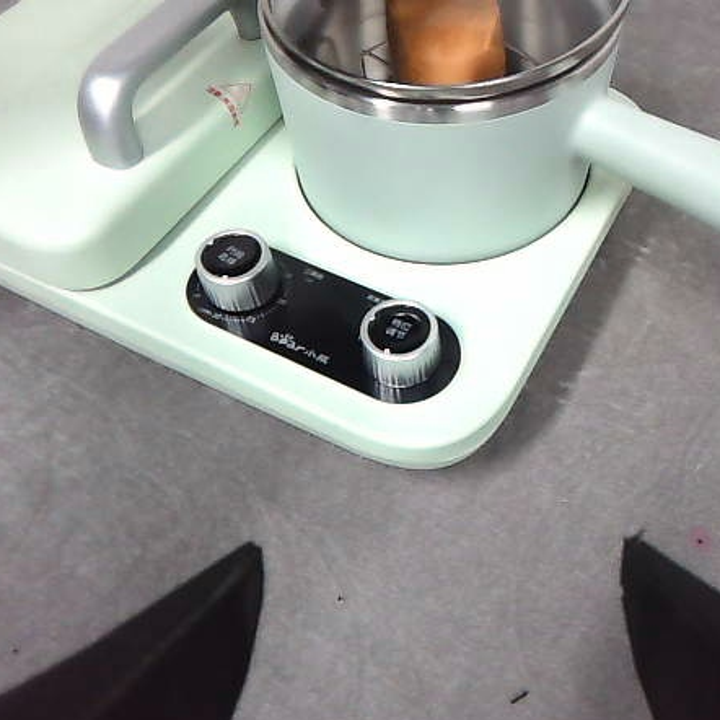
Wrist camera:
planar end effector move to the potatoes at (447,35): Right by 0.00 m and up by 0.10 m
fingers to the potatoes at (447,35) forward along the gripper's pointing direction: 0.25 m
fingertip-to-pot at (440,180) distance: 0.22 m
